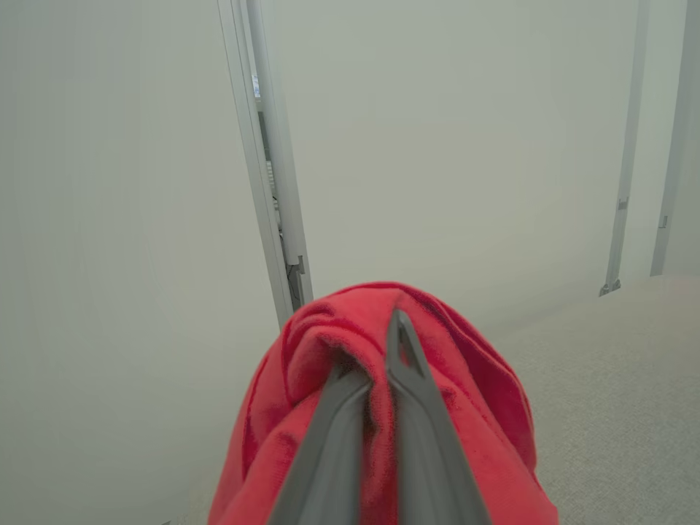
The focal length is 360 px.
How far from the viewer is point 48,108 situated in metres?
0.471

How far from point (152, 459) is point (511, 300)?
0.860 meters

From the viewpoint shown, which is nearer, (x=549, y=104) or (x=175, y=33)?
(x=175, y=33)

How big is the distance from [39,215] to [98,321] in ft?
0.524

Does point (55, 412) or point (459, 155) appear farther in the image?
point (459, 155)

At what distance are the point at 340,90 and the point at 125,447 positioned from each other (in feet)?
2.256

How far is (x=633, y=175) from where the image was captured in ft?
3.243

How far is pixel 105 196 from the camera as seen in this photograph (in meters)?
0.516

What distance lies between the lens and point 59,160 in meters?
0.486

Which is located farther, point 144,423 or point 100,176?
point 144,423

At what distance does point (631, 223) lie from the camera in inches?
41.12

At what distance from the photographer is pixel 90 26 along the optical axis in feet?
1.547

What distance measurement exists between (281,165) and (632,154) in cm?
98.3

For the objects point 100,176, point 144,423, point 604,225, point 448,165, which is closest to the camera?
point 100,176

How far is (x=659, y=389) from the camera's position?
33.2 centimetres

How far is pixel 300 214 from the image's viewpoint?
25.32 inches

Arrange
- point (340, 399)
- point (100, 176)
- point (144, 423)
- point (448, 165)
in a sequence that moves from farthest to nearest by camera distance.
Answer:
point (448, 165) > point (144, 423) > point (100, 176) > point (340, 399)

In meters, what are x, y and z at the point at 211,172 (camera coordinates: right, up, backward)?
(-0.208, 0.135, -0.568)

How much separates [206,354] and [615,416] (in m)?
0.583

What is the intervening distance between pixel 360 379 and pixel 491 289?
873 mm

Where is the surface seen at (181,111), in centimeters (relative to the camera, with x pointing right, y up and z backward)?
(-23.6, 21.2, -53.5)

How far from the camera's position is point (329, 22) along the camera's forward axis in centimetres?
58.0

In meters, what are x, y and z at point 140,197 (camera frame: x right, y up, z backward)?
(-0.296, 0.091, -0.534)
